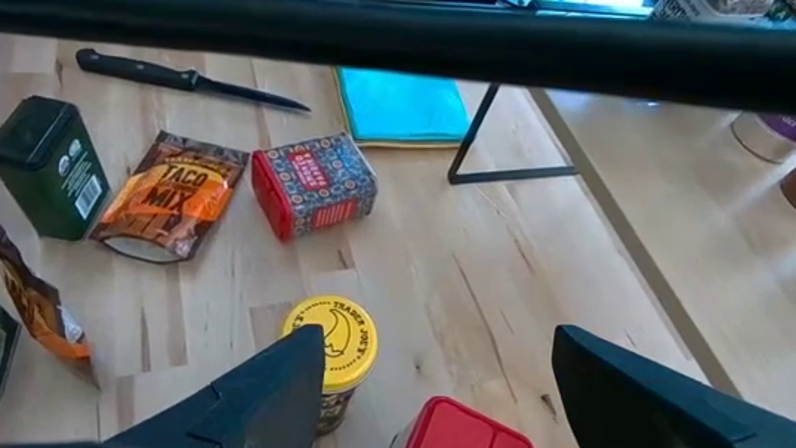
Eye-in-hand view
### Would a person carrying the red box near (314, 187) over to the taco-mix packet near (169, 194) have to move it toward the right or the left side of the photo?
left

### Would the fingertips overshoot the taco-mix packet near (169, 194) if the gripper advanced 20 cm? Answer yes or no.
No

